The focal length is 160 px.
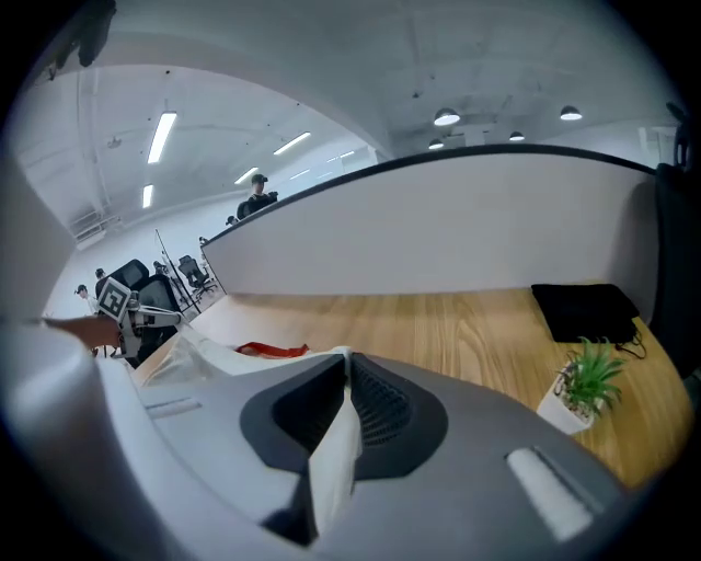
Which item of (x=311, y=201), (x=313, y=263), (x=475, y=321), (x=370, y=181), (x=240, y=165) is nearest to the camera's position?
(x=475, y=321)

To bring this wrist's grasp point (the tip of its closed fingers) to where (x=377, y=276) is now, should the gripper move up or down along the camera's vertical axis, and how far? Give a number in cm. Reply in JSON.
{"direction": "up", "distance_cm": 4.8}

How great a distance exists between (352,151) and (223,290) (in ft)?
16.229

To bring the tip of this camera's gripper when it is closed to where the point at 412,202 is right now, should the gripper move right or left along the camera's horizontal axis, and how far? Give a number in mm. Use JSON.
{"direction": "right", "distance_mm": 106}

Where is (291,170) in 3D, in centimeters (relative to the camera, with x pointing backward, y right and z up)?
(-481.9, -191.5, 343.6)

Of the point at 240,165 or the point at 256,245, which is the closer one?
the point at 256,245

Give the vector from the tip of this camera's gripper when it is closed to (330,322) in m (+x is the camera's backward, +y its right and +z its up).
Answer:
(-0.202, -0.030, -0.039)

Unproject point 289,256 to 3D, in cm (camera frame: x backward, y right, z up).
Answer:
(-39.8, -14.9, 4.3)

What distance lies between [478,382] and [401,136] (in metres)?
6.492

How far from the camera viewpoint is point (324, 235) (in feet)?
1.087

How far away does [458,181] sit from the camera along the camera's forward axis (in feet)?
0.661

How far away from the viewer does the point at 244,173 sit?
4.578 meters

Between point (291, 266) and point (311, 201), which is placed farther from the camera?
point (291, 266)

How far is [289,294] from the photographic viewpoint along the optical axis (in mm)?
471

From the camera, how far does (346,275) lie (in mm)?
360

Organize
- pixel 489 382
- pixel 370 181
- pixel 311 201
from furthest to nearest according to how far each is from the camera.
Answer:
1. pixel 311 201
2. pixel 370 181
3. pixel 489 382

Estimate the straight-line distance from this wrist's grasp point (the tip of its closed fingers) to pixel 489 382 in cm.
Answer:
17.2

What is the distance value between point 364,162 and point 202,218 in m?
5.265

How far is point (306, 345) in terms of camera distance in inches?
10.23

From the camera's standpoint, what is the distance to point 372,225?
0.286 m

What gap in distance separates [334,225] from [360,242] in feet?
0.201

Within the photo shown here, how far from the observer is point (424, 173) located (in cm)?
21.6

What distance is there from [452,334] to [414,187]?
22.5 cm

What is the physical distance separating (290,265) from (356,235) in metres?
0.201

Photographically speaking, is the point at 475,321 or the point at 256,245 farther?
the point at 256,245

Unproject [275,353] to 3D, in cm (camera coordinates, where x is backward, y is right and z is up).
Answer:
(-25.4, -12.7, -13.5)

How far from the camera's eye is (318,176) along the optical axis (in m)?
4.684
